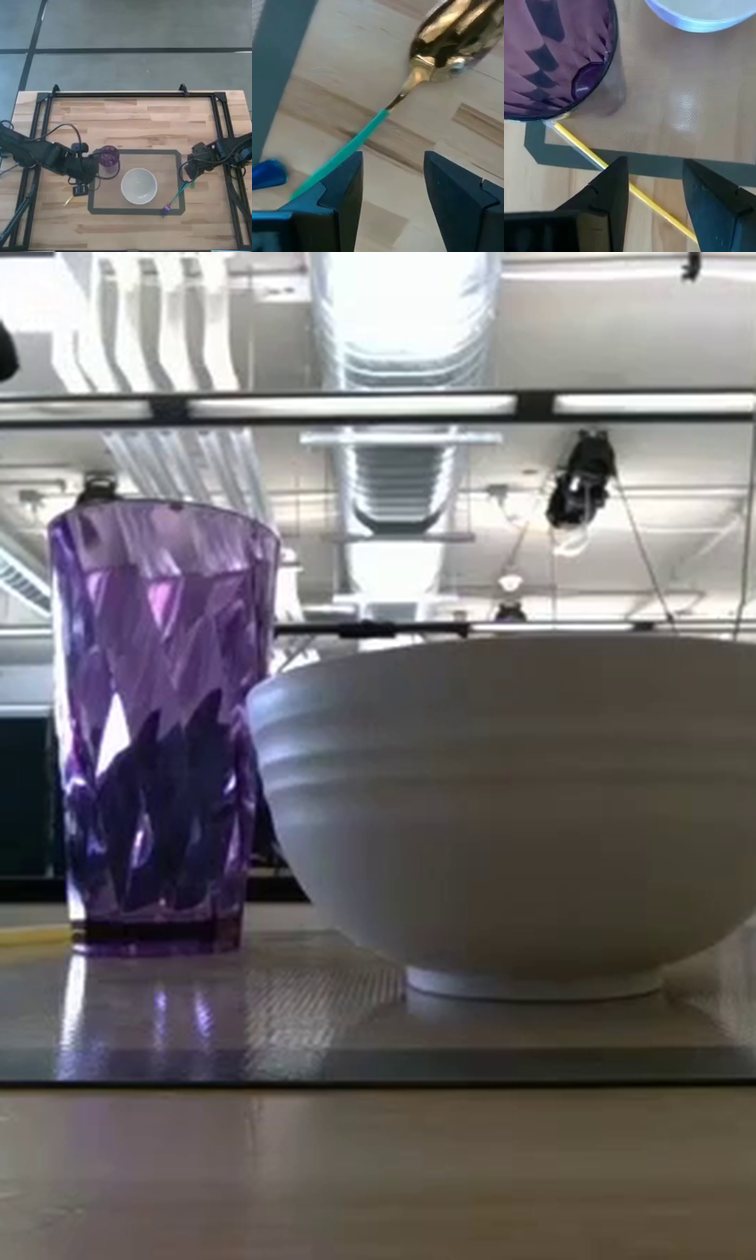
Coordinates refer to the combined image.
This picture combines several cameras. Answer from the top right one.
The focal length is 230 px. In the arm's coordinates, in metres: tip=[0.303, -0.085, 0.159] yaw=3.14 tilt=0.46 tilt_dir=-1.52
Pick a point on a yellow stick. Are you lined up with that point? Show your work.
Yellow stick: pixel (647, 201)
Where the gripper would land: (649, 157)
Offset right in the picture: about -0.003 m
Offset up in the picture: about -0.062 m
Picture right, in the arm's axes = (cos(yaw), sin(yaw)) = (cos(3.14), sin(3.14)) = (-1.000, 0.002)
Picture up, in the arm's axes = (-sin(yaw), cos(yaw)) = (-0.002, -1.000)
Move = offset right * picture right + offset up * picture up = -0.003 * (-1.000, 0.002) + (-0.062) * (-0.002, -1.000) = (0.003, 0.062) m
New position = tip + move = (0.303, -0.085) + (0.003, 0.062) = (0.306, -0.023) m
Distance to move = sqrt(0.003^2 + 0.062^2) = 0.062 m
Lined up (within 0.02 m)? 0.062 >= 0.02, so no
